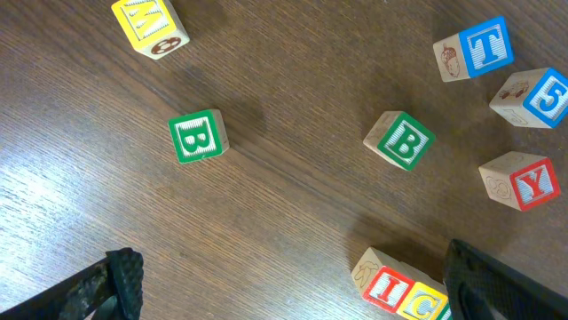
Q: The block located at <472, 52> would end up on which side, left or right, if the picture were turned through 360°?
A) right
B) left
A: A
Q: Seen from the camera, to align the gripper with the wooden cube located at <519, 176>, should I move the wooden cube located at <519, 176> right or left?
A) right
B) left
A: B
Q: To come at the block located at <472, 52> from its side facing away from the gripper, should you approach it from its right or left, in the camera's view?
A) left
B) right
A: B
